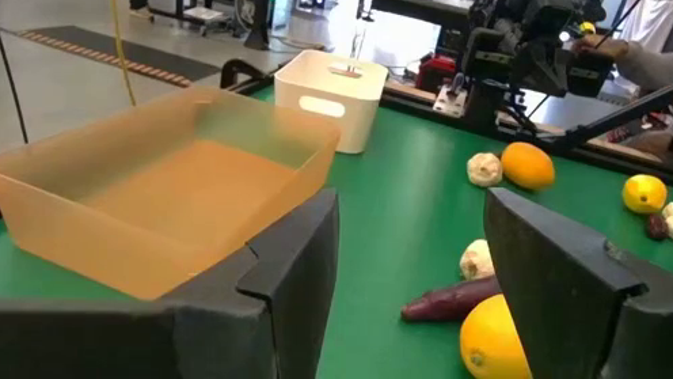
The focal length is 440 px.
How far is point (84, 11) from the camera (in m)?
4.478
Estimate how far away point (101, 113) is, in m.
2.514
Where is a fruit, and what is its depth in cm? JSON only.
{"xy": [528, 169], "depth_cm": 57.7}
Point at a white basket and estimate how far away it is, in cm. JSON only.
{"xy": [318, 94], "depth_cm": 55.4}
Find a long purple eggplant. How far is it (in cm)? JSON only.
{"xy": [444, 304], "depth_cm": 33.2}
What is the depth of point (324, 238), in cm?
8.6
